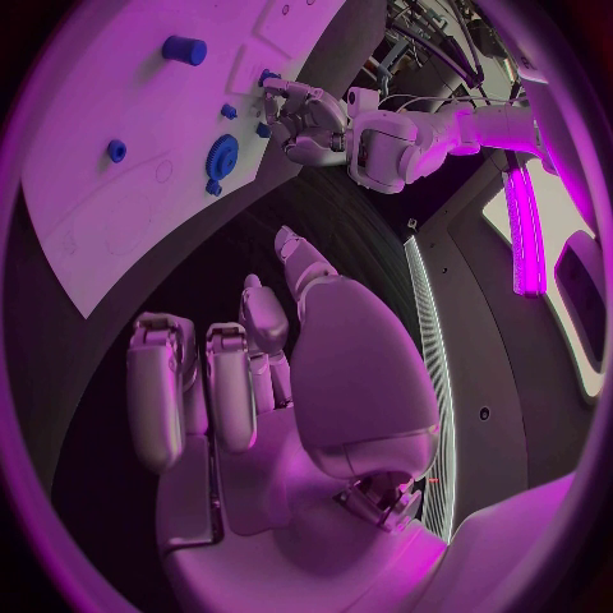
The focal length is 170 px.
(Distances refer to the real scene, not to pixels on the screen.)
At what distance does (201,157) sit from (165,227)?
0.298ft

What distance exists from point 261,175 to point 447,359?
169.1 cm

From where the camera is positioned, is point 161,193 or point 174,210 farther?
point 174,210

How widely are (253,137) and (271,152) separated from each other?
0.403 feet

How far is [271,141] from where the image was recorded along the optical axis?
314 mm

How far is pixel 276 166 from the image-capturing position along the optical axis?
0.441 meters

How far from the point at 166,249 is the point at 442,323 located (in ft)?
6.460

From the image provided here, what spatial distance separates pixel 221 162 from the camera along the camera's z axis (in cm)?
19.5

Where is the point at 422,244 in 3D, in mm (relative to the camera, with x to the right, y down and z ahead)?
(1804, -742, 2145)

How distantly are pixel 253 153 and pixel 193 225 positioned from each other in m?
0.161

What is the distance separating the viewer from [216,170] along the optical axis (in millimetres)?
202

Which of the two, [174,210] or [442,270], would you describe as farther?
[442,270]

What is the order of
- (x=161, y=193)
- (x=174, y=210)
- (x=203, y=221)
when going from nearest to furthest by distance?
(x=161, y=193), (x=174, y=210), (x=203, y=221)

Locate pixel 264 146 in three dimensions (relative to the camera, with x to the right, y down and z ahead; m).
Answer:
(-0.076, -0.270, 0.299)

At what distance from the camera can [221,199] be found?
0.983ft

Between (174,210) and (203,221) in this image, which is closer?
(174,210)

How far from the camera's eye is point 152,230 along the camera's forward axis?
16.4cm

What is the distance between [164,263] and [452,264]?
241.3cm

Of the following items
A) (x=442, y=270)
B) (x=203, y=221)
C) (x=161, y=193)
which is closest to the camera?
(x=161, y=193)

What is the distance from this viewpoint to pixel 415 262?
207.2 centimetres

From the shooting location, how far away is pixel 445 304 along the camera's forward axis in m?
1.420

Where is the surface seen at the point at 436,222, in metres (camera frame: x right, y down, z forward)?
(2.099, -1.045, 2.081)

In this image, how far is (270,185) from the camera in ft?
1.639
